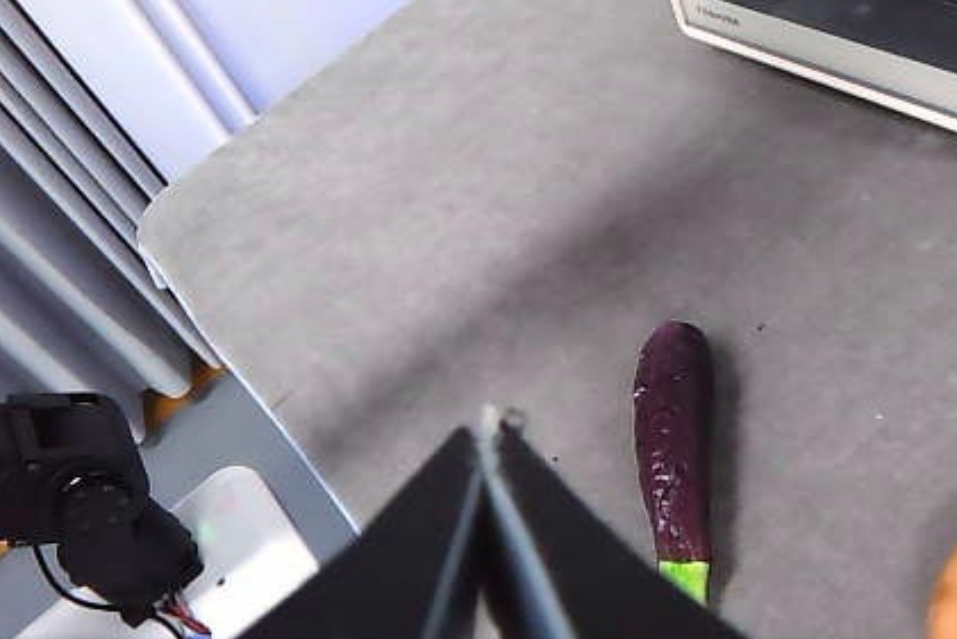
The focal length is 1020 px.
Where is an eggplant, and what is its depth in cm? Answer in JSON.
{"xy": [676, 367], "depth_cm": 56.4}
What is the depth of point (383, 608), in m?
0.085
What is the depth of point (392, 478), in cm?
63.4
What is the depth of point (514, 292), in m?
0.700
